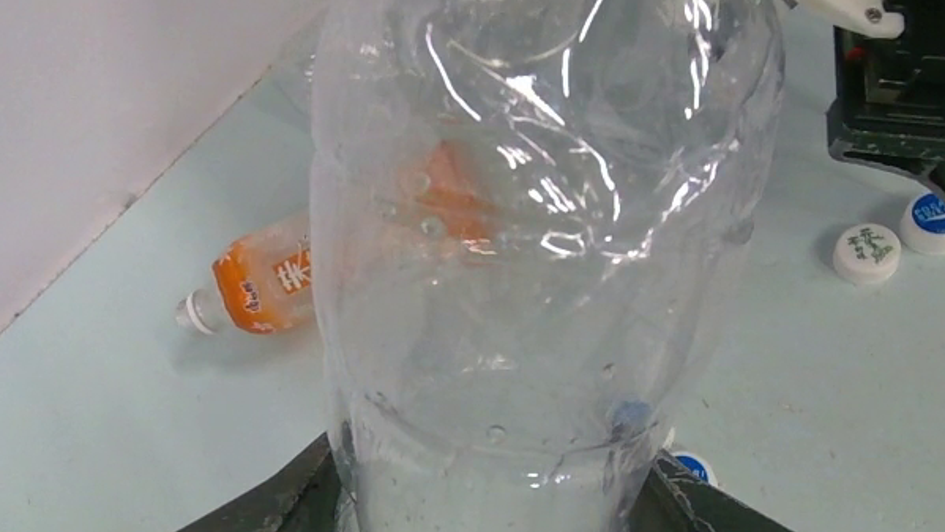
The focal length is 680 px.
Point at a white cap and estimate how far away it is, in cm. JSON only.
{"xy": [868, 250], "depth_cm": 33.7}
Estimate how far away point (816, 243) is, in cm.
35.9
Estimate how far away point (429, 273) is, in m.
0.132
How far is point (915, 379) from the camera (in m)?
0.316
